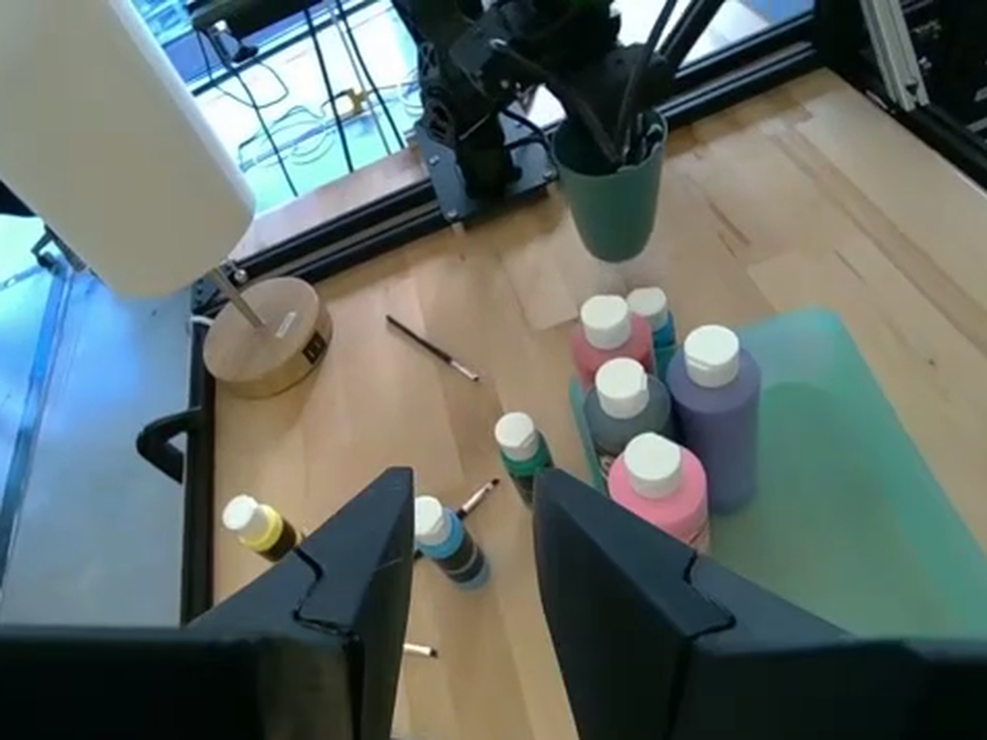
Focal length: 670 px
A point further along the ray from the white lamp past the green bottle at (523,448) lies on which side of the green bottle at (523,448), right or left?
right
When the green bottle at (523,448) is spotted before the white lamp during a straight side-to-side glance across the photo, toward which side, left or right, is the glance moving?
left
If you read the image row by row starting at the bottom edge, which of the white lamp or the green bottle at (523,448) comes up first?
the green bottle
Sweeping upward from the bottom border of the picture, would the green bottle at (523,448) be reached after the white lamp?
no
